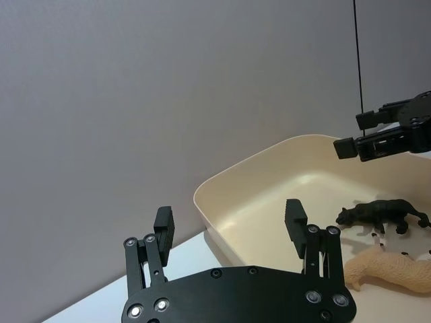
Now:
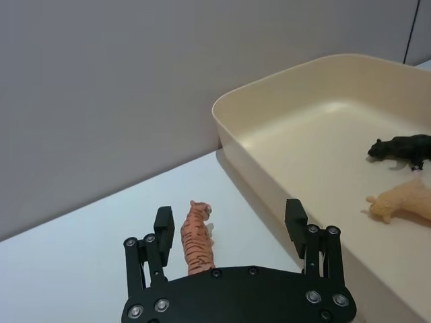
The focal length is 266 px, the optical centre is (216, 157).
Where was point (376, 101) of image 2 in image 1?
[340, 172]
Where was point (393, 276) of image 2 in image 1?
out of view
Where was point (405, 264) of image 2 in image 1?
out of view
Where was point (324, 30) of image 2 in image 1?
[284, 117]
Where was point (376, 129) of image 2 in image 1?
[342, 197]
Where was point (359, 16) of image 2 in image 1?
[313, 102]
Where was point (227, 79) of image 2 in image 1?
[205, 168]
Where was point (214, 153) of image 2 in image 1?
[202, 233]
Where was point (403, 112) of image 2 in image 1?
[362, 180]
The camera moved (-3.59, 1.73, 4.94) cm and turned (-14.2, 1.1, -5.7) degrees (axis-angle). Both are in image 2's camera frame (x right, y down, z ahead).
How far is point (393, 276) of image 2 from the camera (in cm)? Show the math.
In image 1: out of view, so can't triangulate
Depth by eye ≈ 22.0 cm
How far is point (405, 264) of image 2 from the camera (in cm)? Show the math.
In image 1: out of view, so can't triangulate
Depth by eye ≈ 22.6 cm
